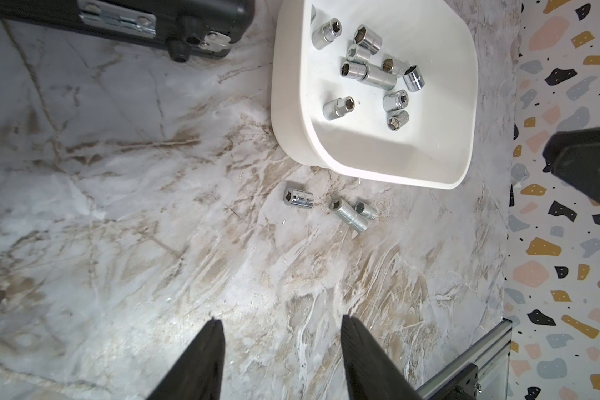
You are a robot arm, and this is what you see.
- Euclidean distance, fingertips → the storage box near x=290, y=119?
1) 443 mm 2) 122 mm 3) 233 mm
- 2
